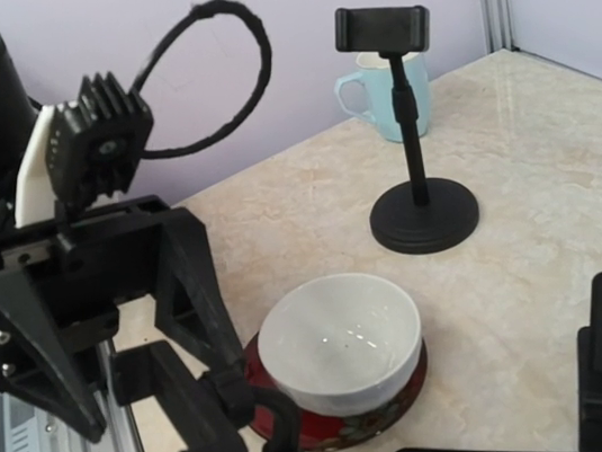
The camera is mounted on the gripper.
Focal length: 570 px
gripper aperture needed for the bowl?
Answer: Roughly 11.9cm
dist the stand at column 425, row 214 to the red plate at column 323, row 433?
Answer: Roughly 26.0cm
